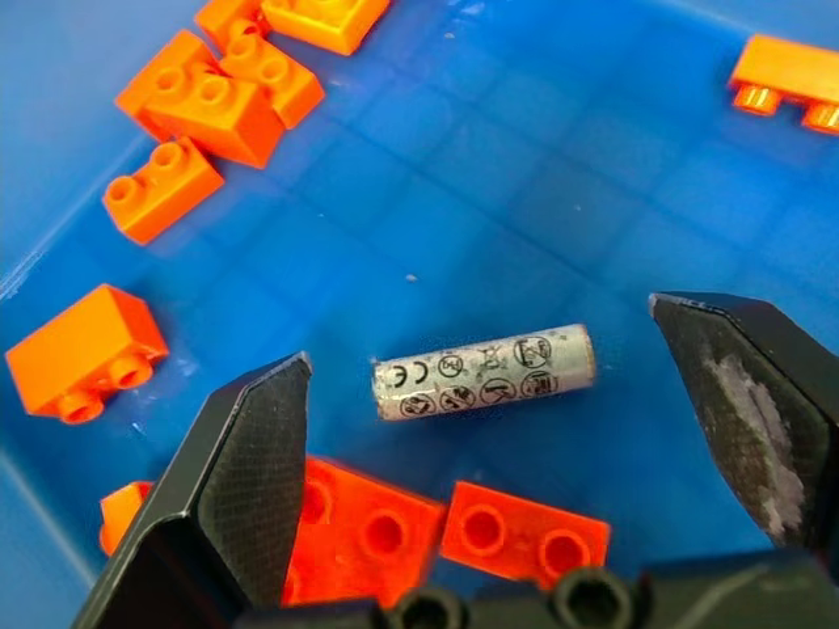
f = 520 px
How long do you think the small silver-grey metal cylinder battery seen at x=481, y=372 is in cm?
4.9
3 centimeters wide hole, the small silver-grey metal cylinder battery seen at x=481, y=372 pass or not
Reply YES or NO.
YES
